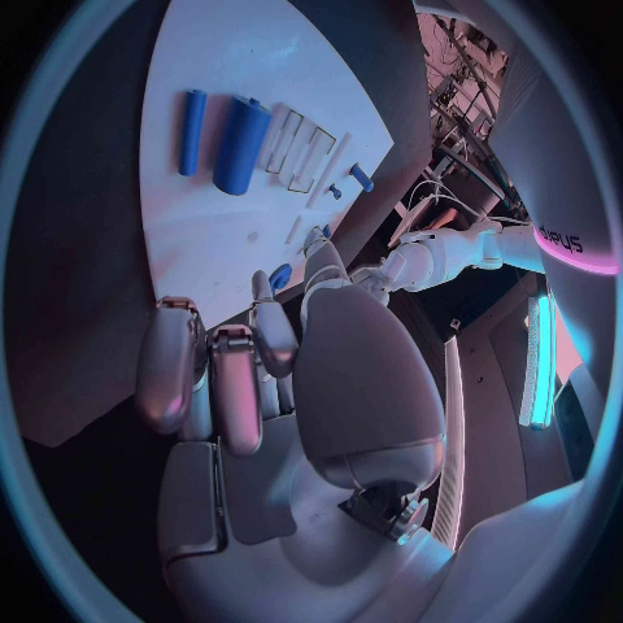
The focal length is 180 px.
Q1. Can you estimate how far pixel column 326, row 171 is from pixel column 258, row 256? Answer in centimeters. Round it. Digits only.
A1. 15

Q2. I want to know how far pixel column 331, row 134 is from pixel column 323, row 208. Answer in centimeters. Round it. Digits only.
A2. 12

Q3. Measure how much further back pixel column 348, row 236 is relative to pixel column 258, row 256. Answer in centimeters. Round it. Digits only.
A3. 27

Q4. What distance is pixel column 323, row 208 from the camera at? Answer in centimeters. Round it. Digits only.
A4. 29

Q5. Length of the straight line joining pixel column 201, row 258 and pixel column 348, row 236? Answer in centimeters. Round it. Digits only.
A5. 47

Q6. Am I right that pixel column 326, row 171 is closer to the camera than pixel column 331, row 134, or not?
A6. No

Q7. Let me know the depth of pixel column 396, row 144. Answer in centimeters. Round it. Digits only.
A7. 28

